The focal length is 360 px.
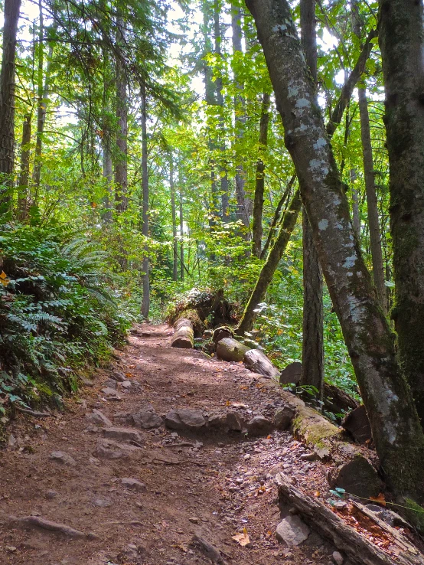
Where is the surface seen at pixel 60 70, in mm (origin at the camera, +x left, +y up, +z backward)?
(2955, 4116, -7023)

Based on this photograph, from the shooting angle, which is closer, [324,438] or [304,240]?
[324,438]

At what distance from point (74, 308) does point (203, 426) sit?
2.15 meters

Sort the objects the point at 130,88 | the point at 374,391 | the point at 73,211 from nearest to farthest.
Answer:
the point at 374,391
the point at 130,88
the point at 73,211

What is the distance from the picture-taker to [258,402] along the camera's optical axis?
4.80 metres

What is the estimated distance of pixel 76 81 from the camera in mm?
7215

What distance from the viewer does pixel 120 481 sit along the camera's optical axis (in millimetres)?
2748

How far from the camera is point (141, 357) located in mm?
6977

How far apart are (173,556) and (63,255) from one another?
15.6 feet

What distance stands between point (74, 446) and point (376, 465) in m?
2.44

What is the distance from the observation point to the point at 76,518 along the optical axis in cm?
215

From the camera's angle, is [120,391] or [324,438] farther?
[120,391]

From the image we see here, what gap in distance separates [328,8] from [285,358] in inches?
274

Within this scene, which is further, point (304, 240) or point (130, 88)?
point (130, 88)

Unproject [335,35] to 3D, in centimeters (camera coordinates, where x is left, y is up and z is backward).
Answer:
(-162, 324, -473)

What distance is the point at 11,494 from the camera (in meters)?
2.22

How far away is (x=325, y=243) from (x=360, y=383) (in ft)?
3.75

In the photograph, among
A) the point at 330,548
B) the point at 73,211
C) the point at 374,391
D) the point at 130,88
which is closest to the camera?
the point at 330,548

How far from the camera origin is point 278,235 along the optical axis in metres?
8.16

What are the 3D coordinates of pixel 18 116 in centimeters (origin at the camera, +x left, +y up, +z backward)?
(512, 439, -956)

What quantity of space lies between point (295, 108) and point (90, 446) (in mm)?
3449

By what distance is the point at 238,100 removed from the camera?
1249 centimetres

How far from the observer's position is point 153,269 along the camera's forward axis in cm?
2538
